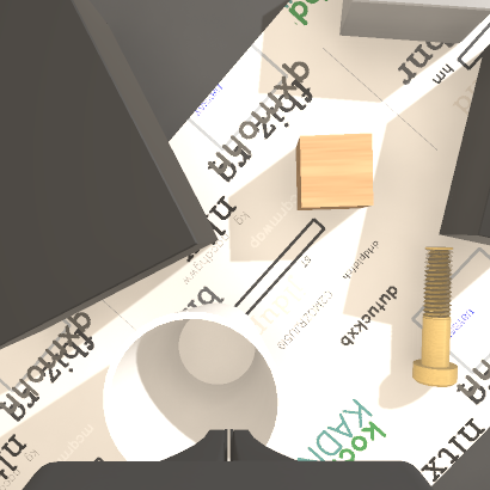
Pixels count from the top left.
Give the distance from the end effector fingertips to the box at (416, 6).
Approximately 23.3cm
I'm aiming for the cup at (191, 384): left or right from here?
Left
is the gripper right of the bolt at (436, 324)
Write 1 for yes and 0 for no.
0
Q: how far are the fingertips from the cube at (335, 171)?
Approximately 16.8cm
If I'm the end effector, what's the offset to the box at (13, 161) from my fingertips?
Left by 9.4cm; up by 9.4cm; forward by 7.9cm
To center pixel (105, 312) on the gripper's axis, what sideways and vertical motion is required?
Left by 7.8cm; up by 1.2cm
